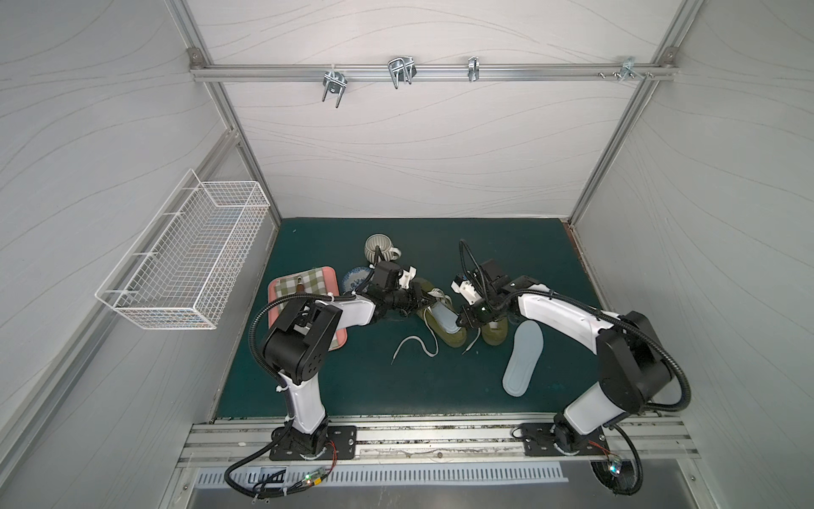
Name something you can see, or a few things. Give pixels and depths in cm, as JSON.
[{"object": "pink plastic tray", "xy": [330, 275], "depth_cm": 106.3}, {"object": "green white checkered cloth", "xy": [314, 282], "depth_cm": 103.7}]
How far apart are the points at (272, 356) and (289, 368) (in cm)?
3.8
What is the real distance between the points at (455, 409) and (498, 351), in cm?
20.2
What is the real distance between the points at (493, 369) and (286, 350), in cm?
59.0
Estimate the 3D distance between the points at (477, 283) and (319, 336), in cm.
39.6
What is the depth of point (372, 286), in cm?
78.3
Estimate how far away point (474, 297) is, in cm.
81.6
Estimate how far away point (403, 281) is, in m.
0.899
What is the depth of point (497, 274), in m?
0.724
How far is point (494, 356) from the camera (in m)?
0.895
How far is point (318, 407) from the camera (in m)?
0.637
